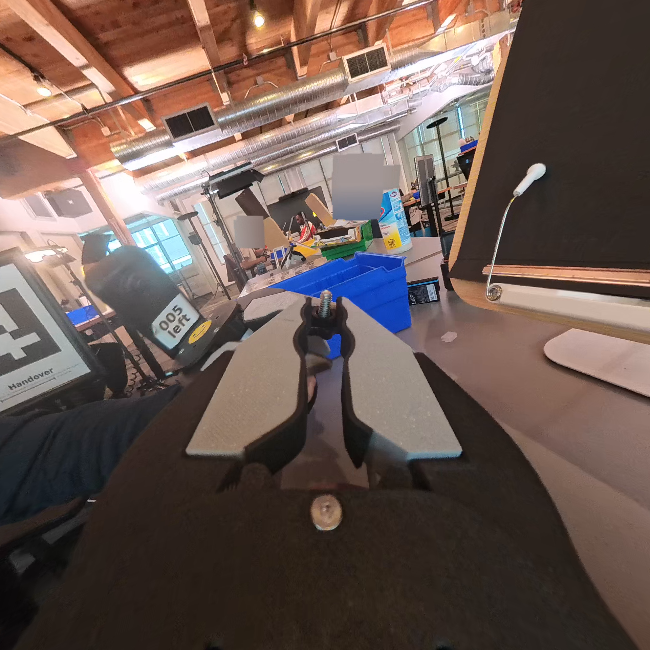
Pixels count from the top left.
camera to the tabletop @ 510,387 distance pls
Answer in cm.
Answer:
About 23.6 centimeters.
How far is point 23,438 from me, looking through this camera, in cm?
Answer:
29.7 centimeters from the camera.
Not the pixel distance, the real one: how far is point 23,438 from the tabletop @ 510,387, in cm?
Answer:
My estimate is 49.7 centimeters.
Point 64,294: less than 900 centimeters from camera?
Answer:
Yes
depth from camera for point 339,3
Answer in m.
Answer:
3.623 meters from the camera.
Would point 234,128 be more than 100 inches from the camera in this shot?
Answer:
Yes
